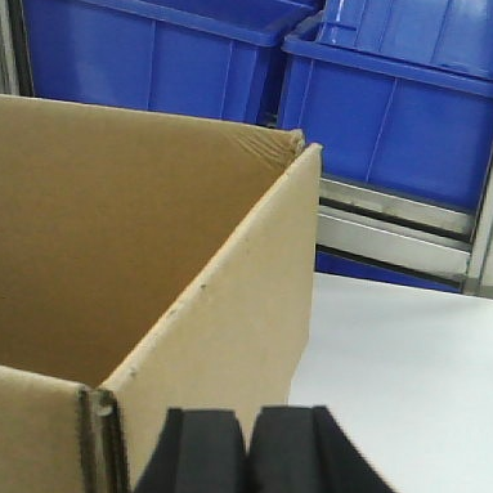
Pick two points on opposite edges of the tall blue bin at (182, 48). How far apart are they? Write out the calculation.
Physical size ≈ 33.1 cm
Endpoints: (27, 30), (283, 61)
Apparent size = √((283 − 27)² + (61 − 30)²) = 258 px
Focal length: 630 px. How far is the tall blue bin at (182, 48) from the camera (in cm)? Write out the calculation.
Depth = focal length × physical size ÷ apparent size = 630 × 33.1 ÷ 258 = 80.8 cm
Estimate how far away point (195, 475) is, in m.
0.089
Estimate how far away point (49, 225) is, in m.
0.463
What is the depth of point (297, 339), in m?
0.410
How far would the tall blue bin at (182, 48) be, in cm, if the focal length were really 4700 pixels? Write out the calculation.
Depth = focal length × physical size ÷ apparent size = 4700 × 33.1 ÷ 258 = 603.0 cm
